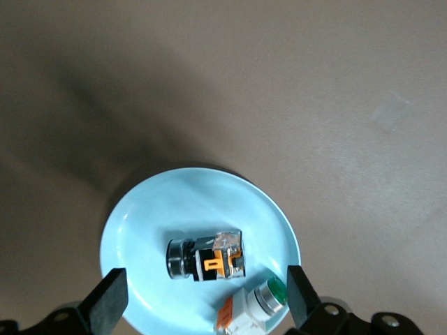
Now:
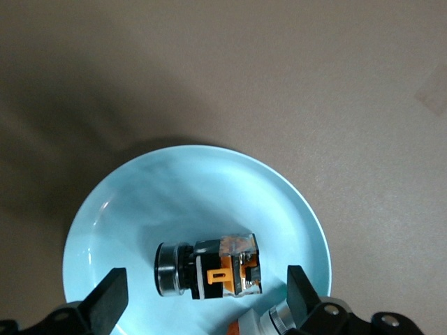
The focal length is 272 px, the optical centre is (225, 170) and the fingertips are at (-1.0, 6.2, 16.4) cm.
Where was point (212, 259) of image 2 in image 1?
[207, 252]
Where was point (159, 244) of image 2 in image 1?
[169, 241]
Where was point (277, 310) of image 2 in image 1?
[260, 288]
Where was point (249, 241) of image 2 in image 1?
[237, 237]
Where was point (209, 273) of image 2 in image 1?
[205, 262]
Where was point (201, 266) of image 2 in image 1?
[199, 258]
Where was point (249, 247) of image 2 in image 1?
[235, 243]
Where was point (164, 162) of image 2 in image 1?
[172, 179]
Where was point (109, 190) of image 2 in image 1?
[130, 202]
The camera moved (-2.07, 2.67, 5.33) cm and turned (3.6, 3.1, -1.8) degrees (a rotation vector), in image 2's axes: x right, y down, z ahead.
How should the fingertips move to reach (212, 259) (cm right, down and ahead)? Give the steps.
In image 1: (207, 252)
Lens distortion: small
Corrected for the turn = (207, 252) rotated by (-3.6, -3.1, 1.8) degrees = (189, 271)
Parallax in x = 189 - 212 = -23 px
Pixels from centre = 189 - 225 = -36 px
Depth = (focal length * move right - pixels from centre * move ahead) / parallax = (272 * (-2.07) - (-36) * 5.33) / (-23) = (-563.04 - (-191.88)) / (-23) = -371.16 / (-23) = 16.1 cm
Right of the camera = (x - centre x) * depth / focal length = (212 - 225) * 16.1 / 272 = -0.8 cm
Down from the camera = (y - centre y) * depth / focal length = (259 - 170) * 16.1 / 272 = 5.3 cm
Offset = (right, down, depth) - fingertips = (-0.8, 5.3, 16.1) - (-1.0, 6.2, 16.4) = (0.2, -0.9, -0.3) cm
If I closed now, would that point be between the fingertips? yes
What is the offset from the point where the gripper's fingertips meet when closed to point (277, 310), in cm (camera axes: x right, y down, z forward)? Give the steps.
In image 1: (260, 288)
Lens distortion: small
Corrected for the turn = (260, 288) rotated by (-3.6, -3.1, 1.8) degrees = (242, 309)
Parallax in x = 242 - 277 = -35 px
Pixels from centre = 242 - 225 = 17 px
Depth = (focal length * move right - pixels from centre * move ahead) / parallax = (272 * (-2.07) - 17 * 5.33) / (-35) = (-563.04 - 90.61) / (-35) = -653.65 / (-35) = 18.7 cm
Right of the camera = (x - centre x) * depth / focal length = (277 - 225) * 18.7 / 272 = 3.6 cm
Down from the camera = (y - centre y) * depth / focal length = (310 - 170) * 18.7 / 272 = 9.6 cm
Offset = (right, down, depth) - fingertips = (3.6, 9.6, 18.7) - (-1.0, 6.2, 16.4) = (4.6, 3.4, 2.3) cm
If I closed now, would that point be between the fingertips? no
